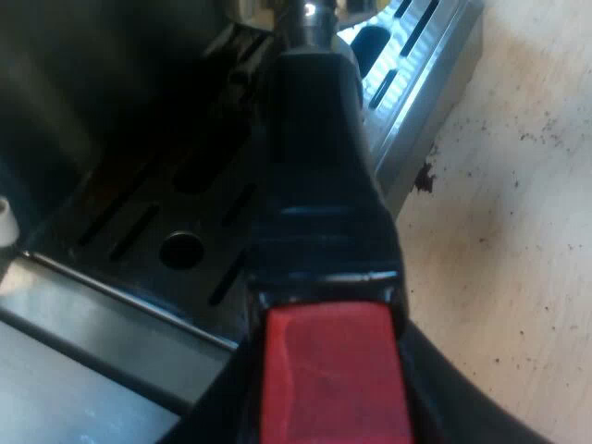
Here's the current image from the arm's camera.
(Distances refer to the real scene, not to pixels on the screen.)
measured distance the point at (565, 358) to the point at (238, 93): 8.6 inches
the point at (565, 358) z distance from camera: 11.2 inches
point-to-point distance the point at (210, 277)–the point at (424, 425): 6.4 inches
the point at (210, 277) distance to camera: 9.2 inches
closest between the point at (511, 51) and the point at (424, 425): the point at (424, 425)
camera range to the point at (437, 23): 13.7 inches
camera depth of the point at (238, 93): 11.9 inches
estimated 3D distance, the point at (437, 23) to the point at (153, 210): 8.4 inches
